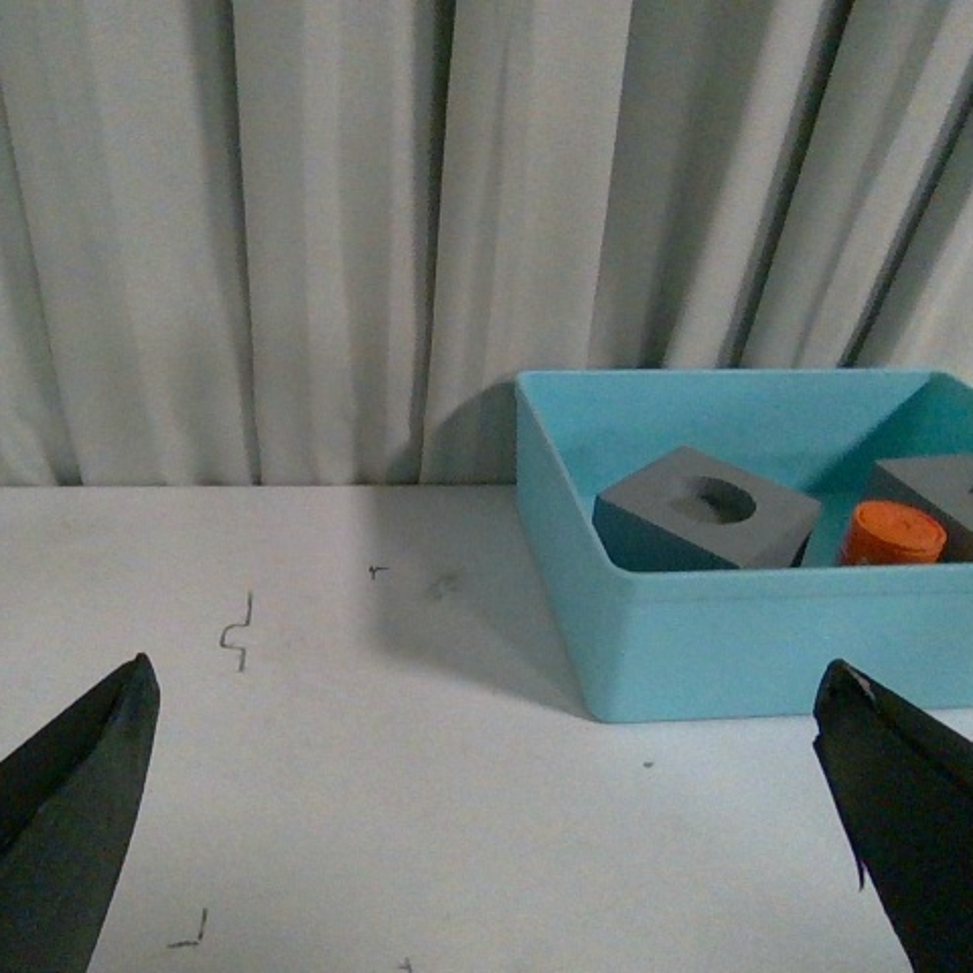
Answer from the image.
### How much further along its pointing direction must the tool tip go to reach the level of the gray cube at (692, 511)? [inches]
12.3

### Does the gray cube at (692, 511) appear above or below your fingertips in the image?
above

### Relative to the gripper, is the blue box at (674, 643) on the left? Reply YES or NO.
NO

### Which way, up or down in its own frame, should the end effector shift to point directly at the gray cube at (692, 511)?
down

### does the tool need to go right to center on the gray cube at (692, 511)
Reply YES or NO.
YES

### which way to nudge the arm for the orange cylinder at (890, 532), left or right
right

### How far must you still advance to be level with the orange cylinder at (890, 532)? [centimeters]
29.5

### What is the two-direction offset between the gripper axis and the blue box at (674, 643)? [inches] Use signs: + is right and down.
(4.9, 7.2)

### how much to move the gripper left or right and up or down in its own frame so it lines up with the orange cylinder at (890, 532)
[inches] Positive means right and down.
(10.4, 6.6)

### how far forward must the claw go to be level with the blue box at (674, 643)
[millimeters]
221

